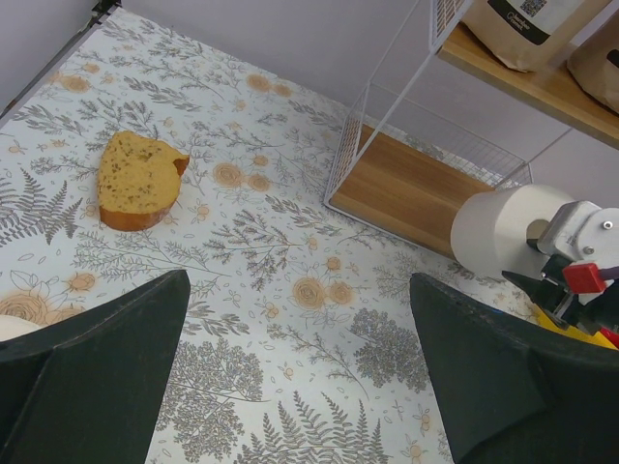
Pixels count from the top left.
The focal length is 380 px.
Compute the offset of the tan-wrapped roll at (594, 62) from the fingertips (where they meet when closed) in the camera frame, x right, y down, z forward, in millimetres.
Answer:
(289, -188, 219)
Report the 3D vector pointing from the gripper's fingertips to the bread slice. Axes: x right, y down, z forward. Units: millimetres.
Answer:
(-175, -90, 264)
